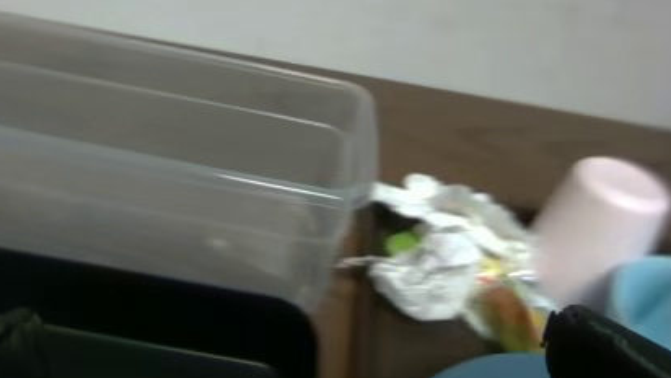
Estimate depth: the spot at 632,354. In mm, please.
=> 79 mm
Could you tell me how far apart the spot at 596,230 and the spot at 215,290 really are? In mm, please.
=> 227 mm
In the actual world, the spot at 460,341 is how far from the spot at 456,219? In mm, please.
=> 74 mm
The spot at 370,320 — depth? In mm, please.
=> 319 mm
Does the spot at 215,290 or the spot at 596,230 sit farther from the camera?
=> The spot at 596,230
